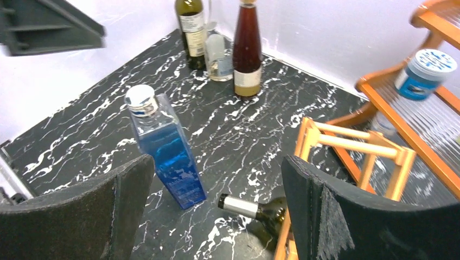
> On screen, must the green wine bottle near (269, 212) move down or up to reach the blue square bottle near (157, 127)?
Up.
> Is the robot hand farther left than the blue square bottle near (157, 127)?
No.
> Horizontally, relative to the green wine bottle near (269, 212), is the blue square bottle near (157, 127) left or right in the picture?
Left.
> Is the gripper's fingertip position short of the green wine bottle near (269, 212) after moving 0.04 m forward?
Yes.
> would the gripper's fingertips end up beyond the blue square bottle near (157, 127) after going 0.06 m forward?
No.
